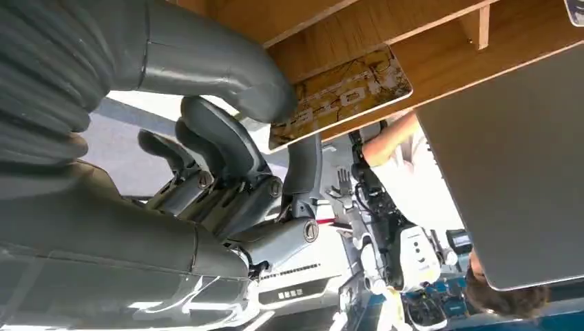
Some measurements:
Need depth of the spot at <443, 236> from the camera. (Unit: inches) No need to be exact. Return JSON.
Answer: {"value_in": 79}
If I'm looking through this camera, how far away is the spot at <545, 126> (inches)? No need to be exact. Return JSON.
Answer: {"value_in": 8}
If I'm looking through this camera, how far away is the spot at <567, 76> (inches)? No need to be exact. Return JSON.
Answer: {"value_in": 8}
